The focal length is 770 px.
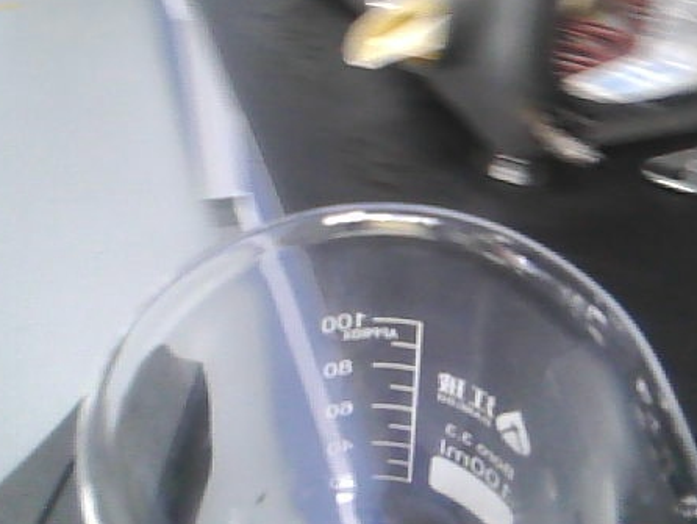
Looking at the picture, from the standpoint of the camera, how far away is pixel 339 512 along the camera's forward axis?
126mm

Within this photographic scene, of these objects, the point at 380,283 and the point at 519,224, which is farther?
the point at 519,224

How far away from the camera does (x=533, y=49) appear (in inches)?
22.32

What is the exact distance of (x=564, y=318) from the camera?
0.336 ft

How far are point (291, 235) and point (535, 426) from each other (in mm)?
43

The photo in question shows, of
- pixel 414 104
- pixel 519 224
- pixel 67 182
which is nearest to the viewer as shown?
pixel 519 224

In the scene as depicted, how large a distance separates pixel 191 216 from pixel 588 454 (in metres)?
1.821

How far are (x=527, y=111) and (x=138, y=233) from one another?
4.477 ft

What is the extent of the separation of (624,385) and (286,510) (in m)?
0.053

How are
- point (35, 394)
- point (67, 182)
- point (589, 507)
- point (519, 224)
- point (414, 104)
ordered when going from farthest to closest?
1. point (67, 182)
2. point (35, 394)
3. point (414, 104)
4. point (519, 224)
5. point (589, 507)

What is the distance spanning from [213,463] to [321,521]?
0.090 ft

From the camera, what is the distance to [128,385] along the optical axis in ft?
0.297

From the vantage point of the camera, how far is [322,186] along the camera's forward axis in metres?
0.642

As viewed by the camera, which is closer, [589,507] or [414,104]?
[589,507]

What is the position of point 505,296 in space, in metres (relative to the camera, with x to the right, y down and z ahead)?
(0.022, 0.005, 0.108)

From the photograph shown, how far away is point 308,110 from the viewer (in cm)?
74.2

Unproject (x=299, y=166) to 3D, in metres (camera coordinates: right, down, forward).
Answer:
(-0.042, -0.082, 0.664)

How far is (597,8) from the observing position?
23.33 inches

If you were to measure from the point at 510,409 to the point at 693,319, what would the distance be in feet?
1.530

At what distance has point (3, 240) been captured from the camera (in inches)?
70.16

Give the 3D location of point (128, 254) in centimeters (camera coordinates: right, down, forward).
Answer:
(-48.8, -1.9, 175.7)

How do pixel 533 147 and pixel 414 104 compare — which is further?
pixel 414 104

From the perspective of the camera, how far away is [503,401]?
0.113m
